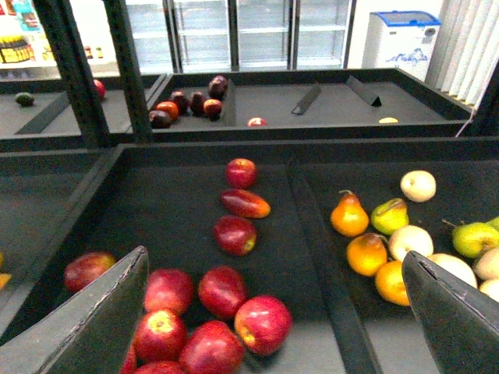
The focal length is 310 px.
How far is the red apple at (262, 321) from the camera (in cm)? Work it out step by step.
Real span ≈ 7.9 cm
Edge pixels: (246, 301), (281, 345)
Span in the image = √((281 − 246)² + (345 − 301)²) = 56 px
Distance = focal length × real span ÷ span in the image = 310 × 7.9 ÷ 56 = 43.7 cm
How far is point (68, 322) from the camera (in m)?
0.07
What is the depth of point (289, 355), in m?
0.47
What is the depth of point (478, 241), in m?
0.59
